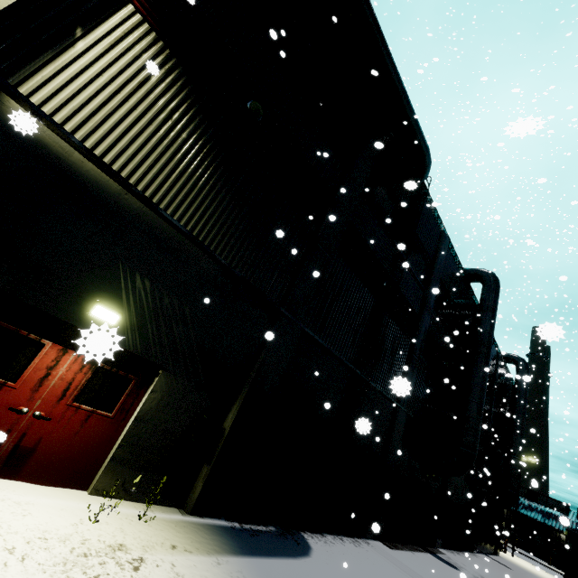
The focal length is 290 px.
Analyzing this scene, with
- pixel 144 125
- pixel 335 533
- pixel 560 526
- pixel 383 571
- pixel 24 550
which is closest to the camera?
pixel 24 550

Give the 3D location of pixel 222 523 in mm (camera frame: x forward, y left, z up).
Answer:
(6352, 1459, -5151)

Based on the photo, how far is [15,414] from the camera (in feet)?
14.6

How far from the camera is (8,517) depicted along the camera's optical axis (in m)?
3.69

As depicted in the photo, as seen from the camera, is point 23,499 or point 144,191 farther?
point 144,191

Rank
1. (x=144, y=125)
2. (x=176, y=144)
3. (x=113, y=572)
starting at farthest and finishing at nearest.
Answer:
(x=176, y=144) > (x=144, y=125) > (x=113, y=572)

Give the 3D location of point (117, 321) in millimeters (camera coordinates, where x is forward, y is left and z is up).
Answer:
(5184, 3070, -575)

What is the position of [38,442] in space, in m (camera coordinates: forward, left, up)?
(4.64, 4.02, -2.46)

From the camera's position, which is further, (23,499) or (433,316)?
(433,316)

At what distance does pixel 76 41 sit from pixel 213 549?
30.0ft

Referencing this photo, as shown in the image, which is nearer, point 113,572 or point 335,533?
point 113,572

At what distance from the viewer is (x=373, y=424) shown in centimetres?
1137

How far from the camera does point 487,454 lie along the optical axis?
72.9 ft

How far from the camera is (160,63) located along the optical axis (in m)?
5.86

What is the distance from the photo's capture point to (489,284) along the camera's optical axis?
59.5 ft

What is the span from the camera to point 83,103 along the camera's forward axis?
4977mm

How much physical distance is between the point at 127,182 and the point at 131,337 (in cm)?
284

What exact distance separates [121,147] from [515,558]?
151 ft

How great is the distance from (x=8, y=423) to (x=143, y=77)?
6459mm

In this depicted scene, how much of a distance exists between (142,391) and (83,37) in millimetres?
6432

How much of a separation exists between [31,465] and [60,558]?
182 cm

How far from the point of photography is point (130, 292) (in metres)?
5.47

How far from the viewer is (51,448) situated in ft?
15.6
